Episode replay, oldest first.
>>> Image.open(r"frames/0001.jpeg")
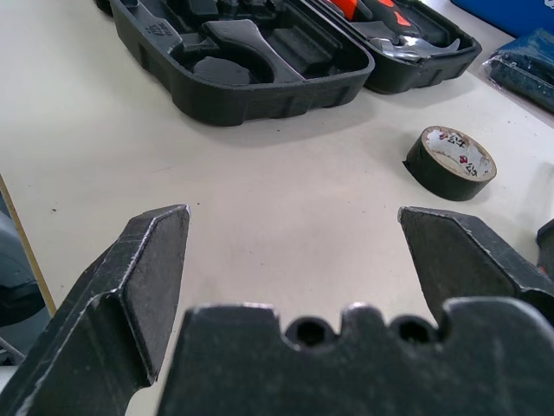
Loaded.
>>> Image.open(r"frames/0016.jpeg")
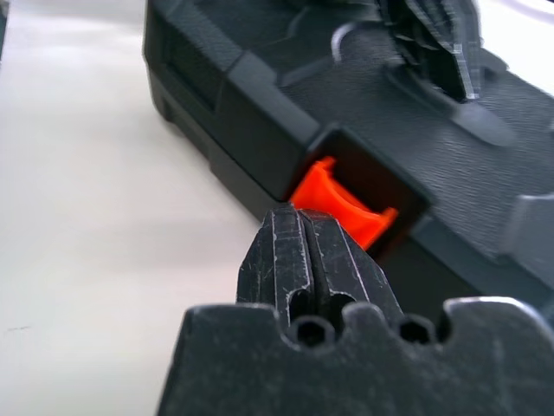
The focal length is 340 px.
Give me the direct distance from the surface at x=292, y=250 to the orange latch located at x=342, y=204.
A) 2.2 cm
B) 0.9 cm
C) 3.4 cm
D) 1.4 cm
C

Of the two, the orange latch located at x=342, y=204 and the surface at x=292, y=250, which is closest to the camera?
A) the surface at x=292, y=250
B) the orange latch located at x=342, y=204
A

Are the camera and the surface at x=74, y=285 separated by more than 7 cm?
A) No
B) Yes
B

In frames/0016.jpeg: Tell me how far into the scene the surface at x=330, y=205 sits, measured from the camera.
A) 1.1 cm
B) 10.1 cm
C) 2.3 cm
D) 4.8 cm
B

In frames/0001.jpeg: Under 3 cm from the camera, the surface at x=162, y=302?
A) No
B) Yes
A

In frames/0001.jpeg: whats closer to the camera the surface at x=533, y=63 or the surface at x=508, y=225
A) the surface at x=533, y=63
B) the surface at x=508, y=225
B

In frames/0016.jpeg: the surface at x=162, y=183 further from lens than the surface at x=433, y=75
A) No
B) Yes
B

